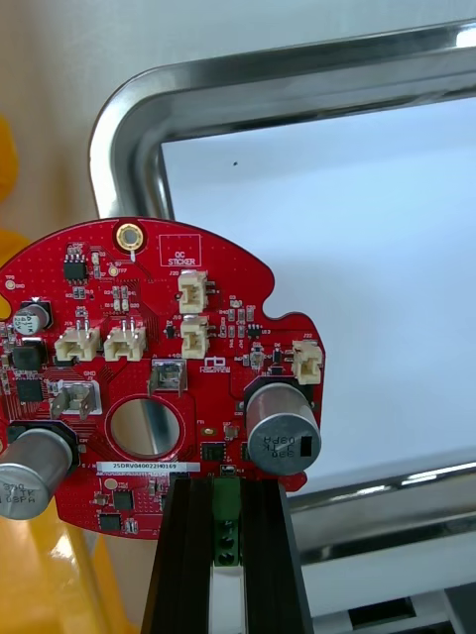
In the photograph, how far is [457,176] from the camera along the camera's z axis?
204 millimetres

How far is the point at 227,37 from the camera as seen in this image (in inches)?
7.24

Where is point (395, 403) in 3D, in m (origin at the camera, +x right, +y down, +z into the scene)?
(0.098, 0.057, 0.228)

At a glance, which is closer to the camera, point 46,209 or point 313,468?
point 46,209

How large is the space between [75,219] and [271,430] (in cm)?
15.5

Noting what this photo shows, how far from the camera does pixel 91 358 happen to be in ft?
0.32

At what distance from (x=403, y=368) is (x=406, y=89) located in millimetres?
146

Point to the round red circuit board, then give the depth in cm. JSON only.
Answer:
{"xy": [160, 337], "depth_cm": 10.0}

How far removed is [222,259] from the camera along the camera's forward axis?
0.312ft

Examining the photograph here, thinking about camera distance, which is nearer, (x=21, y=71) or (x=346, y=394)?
(x=21, y=71)

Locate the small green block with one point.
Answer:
[228,516]

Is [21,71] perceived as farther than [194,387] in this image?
Yes

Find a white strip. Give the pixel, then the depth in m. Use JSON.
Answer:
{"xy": [149, 466], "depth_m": 0.109}

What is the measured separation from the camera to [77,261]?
3.69 inches

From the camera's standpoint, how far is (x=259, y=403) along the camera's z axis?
9.5 cm

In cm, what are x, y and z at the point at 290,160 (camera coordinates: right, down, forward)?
(3.1, -7.4, 19.6)

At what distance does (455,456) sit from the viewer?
0.24 metres

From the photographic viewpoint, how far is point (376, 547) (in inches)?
8.42

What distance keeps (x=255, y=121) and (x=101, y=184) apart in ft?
0.27
